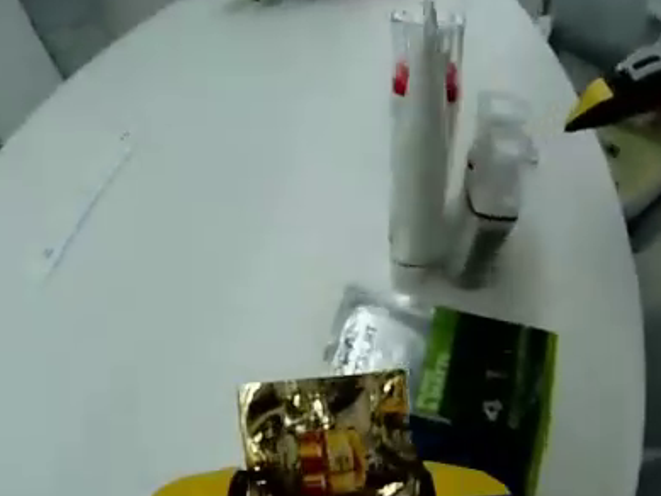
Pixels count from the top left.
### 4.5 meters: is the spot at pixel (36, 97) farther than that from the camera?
No

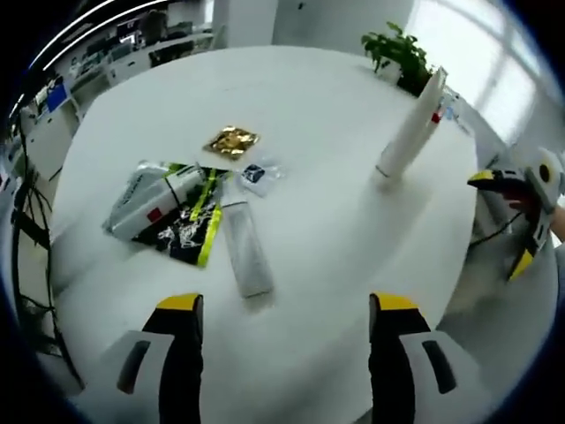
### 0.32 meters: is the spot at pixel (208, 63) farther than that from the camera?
Yes

